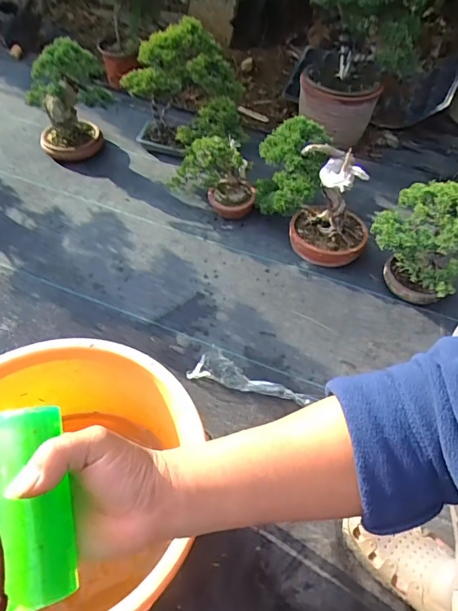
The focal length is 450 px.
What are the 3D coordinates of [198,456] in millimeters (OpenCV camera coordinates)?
(-23, 115, 338)

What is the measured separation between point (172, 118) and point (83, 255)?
23.00 inches

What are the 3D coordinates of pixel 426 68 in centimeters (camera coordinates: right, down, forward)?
(63.8, -76.7, 143.9)

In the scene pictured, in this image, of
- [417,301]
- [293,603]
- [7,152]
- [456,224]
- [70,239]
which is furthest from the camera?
[7,152]

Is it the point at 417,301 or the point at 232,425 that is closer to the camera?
the point at 232,425

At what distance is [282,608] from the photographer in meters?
0.589

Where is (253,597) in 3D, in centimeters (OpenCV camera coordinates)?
(3.3, 38.9, 59.2)

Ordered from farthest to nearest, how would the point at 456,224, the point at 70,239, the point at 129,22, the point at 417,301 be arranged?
the point at 129,22, the point at 70,239, the point at 417,301, the point at 456,224

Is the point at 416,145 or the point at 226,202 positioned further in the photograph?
the point at 416,145

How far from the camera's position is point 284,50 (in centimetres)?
189.6

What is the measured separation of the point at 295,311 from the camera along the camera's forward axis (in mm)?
916

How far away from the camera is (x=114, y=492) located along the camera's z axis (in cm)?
31.1

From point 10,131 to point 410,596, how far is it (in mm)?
1412

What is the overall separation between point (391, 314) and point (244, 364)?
326mm

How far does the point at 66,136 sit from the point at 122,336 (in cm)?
65.2

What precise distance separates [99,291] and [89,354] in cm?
39.7

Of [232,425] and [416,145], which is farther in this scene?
[416,145]

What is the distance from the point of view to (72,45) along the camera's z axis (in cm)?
105.9

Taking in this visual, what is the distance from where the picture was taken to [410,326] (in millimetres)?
896

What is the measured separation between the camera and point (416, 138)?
4.325ft

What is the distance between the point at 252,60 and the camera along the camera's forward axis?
1.709m

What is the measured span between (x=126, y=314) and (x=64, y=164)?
0.567 meters

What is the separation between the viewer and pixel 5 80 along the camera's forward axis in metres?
1.483
